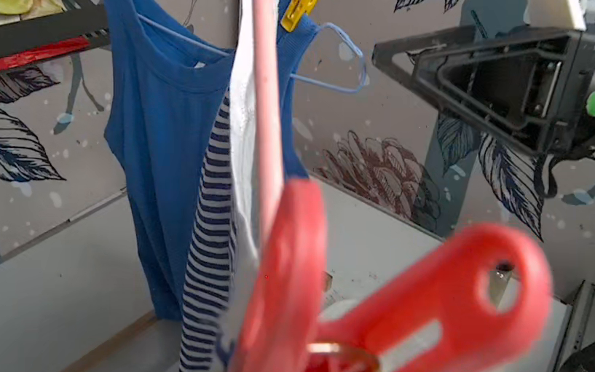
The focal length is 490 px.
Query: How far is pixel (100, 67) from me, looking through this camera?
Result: 32.6 in.
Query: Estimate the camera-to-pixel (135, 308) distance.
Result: 27.3 in.
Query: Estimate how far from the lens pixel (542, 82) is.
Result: 10.5 in.
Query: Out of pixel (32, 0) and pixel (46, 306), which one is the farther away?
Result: Pixel (46, 306).
